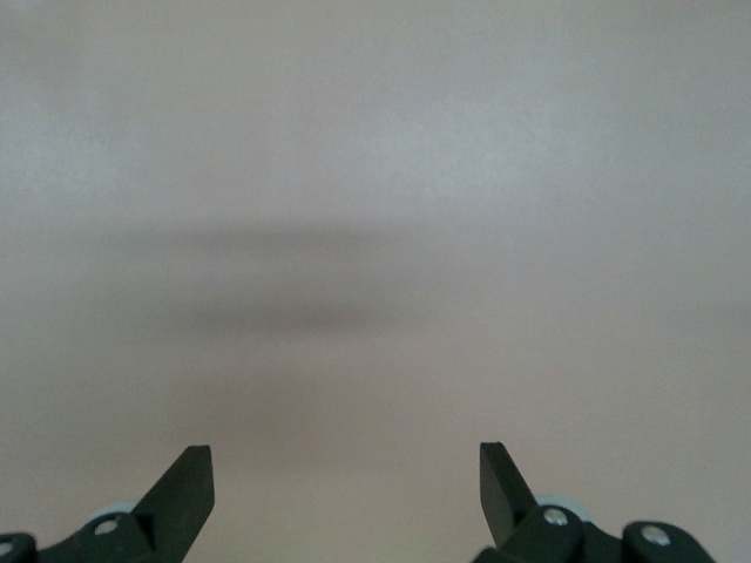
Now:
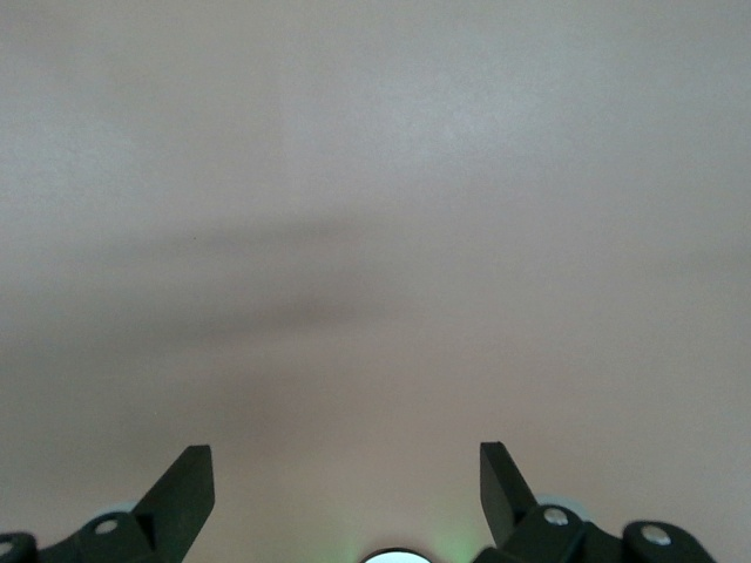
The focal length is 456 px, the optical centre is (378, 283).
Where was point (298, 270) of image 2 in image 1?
[266, 316]
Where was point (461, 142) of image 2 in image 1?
[440, 208]
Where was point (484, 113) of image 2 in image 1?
[465, 182]
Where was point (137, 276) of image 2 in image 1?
[105, 305]
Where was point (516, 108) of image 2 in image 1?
[498, 181]
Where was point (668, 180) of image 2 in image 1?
[644, 266]
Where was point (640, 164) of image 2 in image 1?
[617, 248]
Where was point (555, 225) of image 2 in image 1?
[528, 299]
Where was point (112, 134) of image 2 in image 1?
[96, 164]
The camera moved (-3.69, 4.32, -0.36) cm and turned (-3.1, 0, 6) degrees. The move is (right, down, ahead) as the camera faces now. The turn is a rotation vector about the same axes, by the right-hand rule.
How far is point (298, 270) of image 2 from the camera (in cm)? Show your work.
In image 1: (266, 316)
Lens distortion: small
Corrected for the turn = (266, 316) rotated by (3.1, 0, -6) degrees = (269, 303)
Disparity in y = 303 - 270 = 33 px
Pixels from centre = 303 - 283 = 20 px
Depth = (focal length * move down - pixels from centre * move ahead) / disparity = (456 * 4.32 - 20 * (-0.36)) / 33 = (1969.92 - (-7.2)) / 33 = 1977.12 / 33 = 59.9 cm
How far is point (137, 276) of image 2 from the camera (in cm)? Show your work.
In image 1: (105, 305)
Lens distortion: small
Corrected for the turn = (105, 305) rotated by (3.1, 0, -6) degrees = (108, 309)
Disparity in y = 309 - 276 = 33 px
Pixels from centre = 309 - 283 = 26 px
Depth = (focal length * move down - pixels from centre * move ahead) / disparity = (456 * 4.32 - 26 * (-0.36)) / 33 = (1969.92 - (-9.36)) / 33 = 1979.28 / 33 = 60.0 cm
